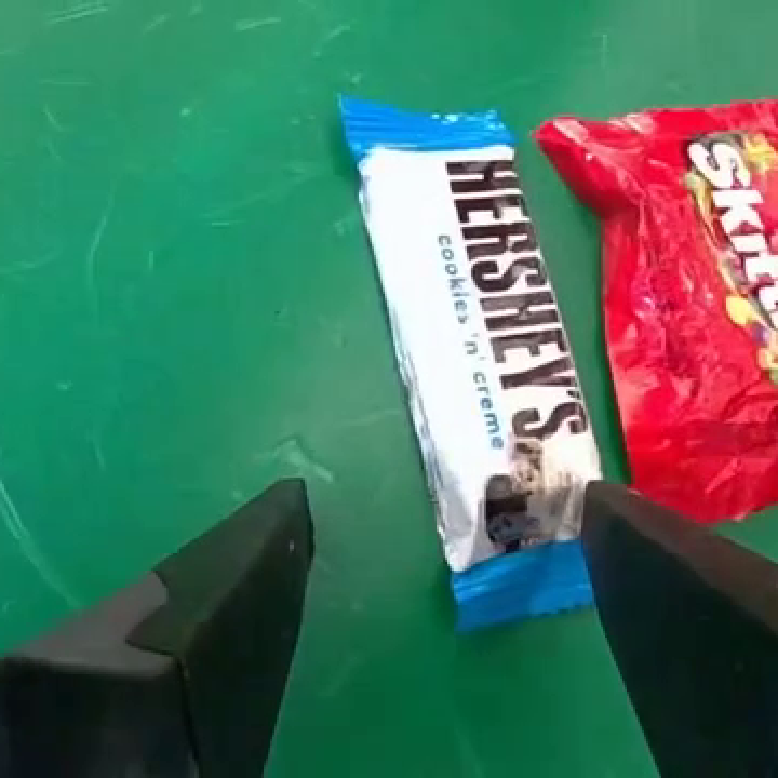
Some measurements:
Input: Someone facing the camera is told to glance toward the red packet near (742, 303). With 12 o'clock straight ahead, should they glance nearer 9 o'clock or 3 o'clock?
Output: 9 o'clock
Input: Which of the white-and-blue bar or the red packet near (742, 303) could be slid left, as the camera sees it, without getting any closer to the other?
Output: the white-and-blue bar
